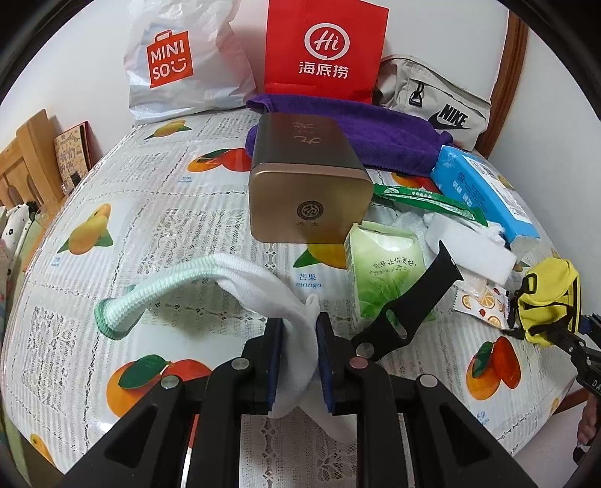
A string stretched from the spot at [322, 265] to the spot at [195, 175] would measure 16.7 cm.
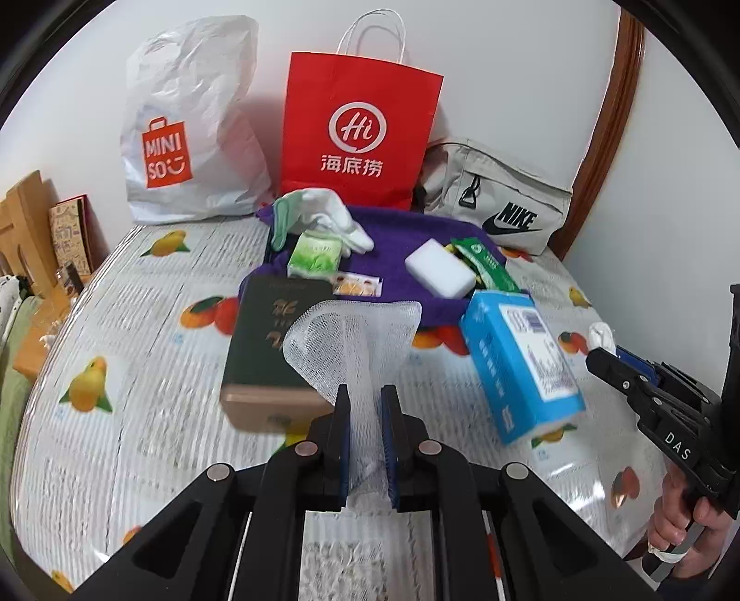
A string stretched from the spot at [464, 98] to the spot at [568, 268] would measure 54.7 cm.
